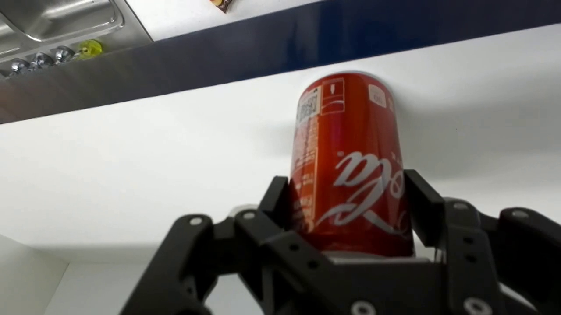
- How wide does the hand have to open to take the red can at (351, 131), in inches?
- 2.0in
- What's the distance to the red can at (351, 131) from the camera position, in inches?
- 5.7in
